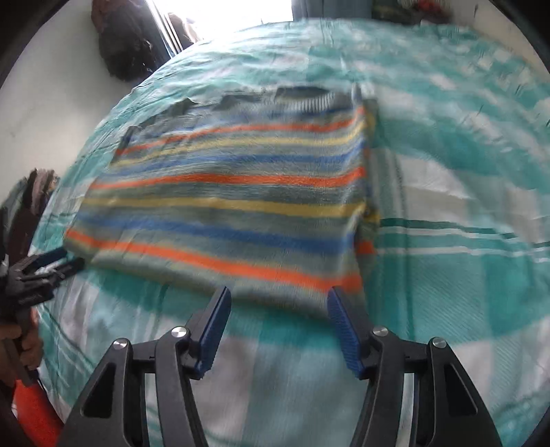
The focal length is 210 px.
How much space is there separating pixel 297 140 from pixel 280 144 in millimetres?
16

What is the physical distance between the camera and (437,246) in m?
0.121

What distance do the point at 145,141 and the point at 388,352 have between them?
1.147 ft

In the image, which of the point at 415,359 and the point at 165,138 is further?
the point at 165,138

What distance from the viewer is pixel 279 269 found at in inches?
5.10

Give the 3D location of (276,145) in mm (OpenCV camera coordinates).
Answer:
(0, -82, 182)

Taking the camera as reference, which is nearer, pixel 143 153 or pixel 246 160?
pixel 246 160

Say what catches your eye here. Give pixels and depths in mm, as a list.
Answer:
- striped sweater (234,193): 164 mm

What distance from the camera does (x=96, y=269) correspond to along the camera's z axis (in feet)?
0.517

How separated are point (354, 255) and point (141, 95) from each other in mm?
694

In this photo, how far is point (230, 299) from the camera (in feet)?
0.360

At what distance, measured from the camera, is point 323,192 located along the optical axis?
14.9 centimetres

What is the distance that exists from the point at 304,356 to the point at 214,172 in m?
0.160

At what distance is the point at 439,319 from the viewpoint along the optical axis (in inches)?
3.84

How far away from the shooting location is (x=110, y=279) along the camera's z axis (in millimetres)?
149

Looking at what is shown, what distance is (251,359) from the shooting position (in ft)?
0.343

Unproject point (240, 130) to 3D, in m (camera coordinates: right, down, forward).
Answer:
(-0.039, -0.113, 0.204)
